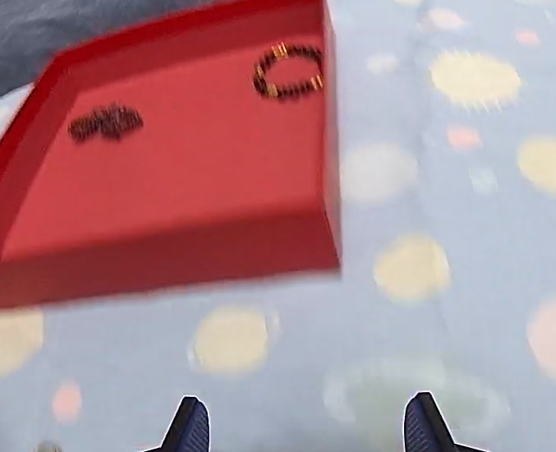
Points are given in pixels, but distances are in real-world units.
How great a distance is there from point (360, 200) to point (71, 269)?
15.3cm

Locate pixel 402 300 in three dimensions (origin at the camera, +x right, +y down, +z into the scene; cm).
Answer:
(5.5, 3.3, 21.9)

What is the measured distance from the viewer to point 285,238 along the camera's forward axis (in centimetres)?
21.9

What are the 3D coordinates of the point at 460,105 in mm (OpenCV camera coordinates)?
(112, -77, 297)

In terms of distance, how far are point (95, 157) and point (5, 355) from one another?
16.3cm

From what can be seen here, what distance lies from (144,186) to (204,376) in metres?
0.150

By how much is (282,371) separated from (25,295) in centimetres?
16.0

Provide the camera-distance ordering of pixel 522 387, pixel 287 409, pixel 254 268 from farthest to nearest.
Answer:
pixel 254 268 > pixel 287 409 > pixel 522 387

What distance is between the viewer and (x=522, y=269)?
0.212 meters

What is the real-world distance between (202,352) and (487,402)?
0.129 metres

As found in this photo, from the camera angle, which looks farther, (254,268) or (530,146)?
(530,146)

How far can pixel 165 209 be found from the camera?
0.992 ft

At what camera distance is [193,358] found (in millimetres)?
229

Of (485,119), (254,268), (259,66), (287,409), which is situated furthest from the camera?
(259,66)

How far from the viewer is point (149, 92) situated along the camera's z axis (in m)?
0.405

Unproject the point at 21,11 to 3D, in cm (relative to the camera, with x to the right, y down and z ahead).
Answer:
(-54.8, -47.3, 92.4)

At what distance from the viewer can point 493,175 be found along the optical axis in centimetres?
25.4

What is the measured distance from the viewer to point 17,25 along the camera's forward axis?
88.7 cm

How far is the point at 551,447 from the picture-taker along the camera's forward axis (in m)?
0.159

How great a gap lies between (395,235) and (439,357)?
0.069 m

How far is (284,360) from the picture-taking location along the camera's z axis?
216 millimetres

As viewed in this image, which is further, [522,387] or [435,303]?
[435,303]

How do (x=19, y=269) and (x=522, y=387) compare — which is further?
(x=19, y=269)
